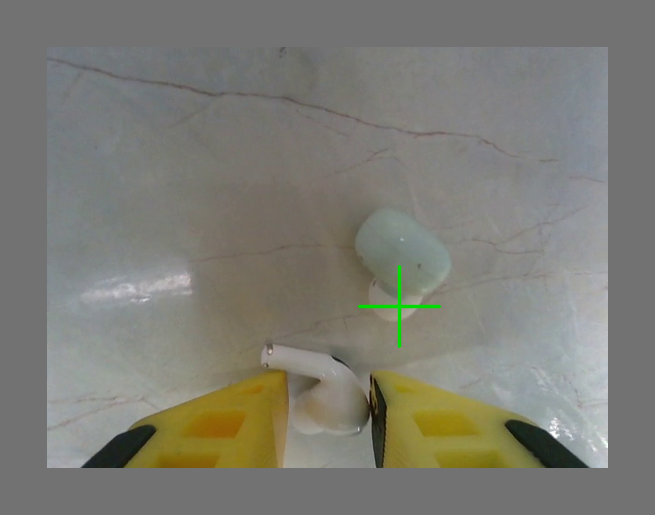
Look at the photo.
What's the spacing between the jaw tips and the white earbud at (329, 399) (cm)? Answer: Around 0.3 centimeters to the white earbud at (329, 399).
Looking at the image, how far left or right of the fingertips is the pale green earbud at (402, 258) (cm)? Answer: Estimate: 1.5 centimeters to the right.
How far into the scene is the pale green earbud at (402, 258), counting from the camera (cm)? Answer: About 7.3 centimeters.
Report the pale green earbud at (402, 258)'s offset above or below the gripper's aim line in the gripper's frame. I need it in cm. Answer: Around 4.0 centimeters up, I think.
